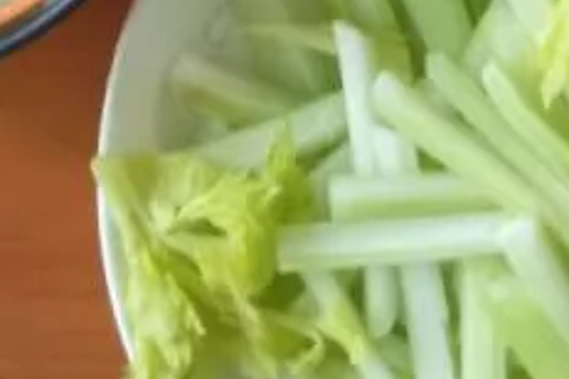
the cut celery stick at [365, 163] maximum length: 7 centimetres
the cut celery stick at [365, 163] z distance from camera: 63 centimetres
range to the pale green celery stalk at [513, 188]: 62 centimetres
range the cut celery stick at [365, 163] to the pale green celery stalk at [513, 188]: 3 centimetres
